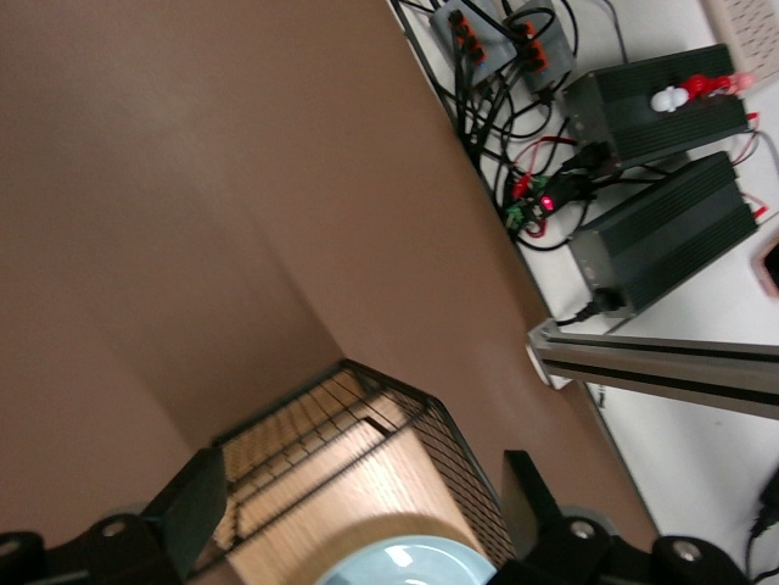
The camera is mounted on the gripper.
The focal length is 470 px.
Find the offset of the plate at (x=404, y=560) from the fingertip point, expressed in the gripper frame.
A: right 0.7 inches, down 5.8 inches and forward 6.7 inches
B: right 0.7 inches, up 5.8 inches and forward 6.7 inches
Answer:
A
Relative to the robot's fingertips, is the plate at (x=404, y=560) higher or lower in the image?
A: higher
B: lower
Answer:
B
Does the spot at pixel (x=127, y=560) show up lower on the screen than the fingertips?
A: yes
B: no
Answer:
A
